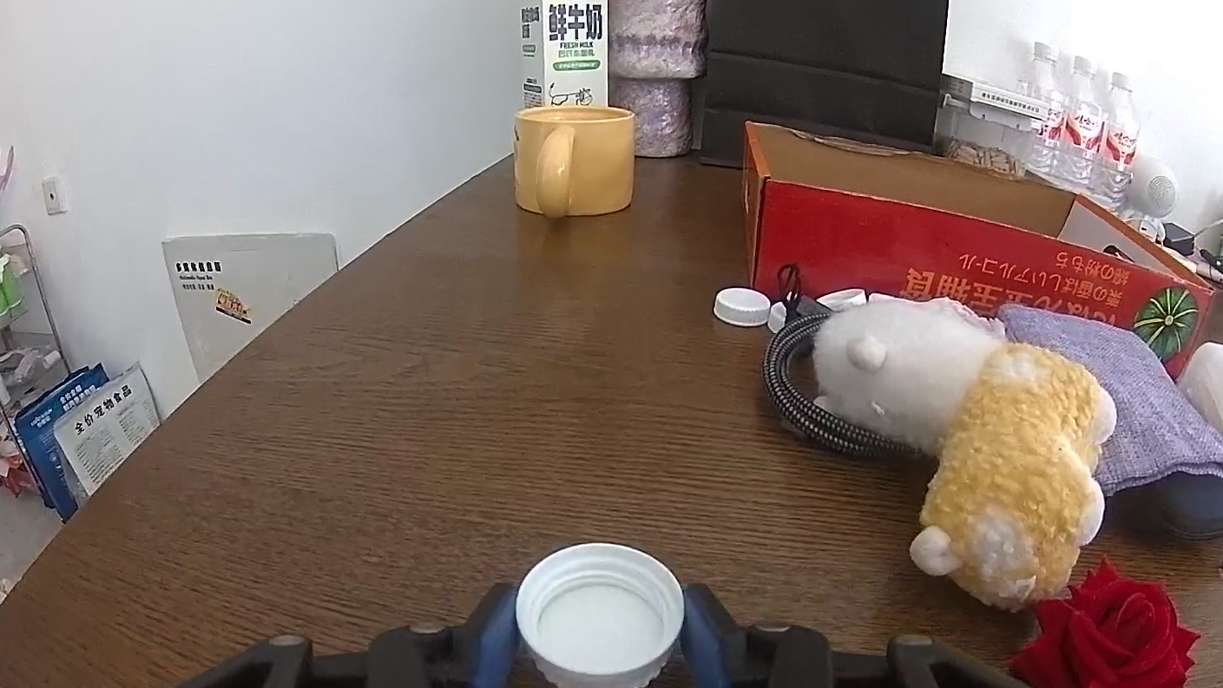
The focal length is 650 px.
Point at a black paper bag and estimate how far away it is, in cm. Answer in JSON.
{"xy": [830, 0], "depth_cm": 52.5}
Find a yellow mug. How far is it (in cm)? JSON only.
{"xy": [574, 156], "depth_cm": 44.1}
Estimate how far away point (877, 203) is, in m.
0.30
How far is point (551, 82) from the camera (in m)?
0.57
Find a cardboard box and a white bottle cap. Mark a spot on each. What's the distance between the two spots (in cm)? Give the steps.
Cardboard box: at (877, 219), depth ≈ 30.9 cm
White bottle cap: at (738, 305), depth ≈ 32.4 cm
Gap in the image plane ≈ 9.1 cm
Depth gap = 32.4 - 30.9 = 1.5 cm
Distance = sqrt(gap in the image plane^2 + depth gap^2) = sqrt(9.1^2 + 1.5^2) = 9.2 cm
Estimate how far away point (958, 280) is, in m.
0.32
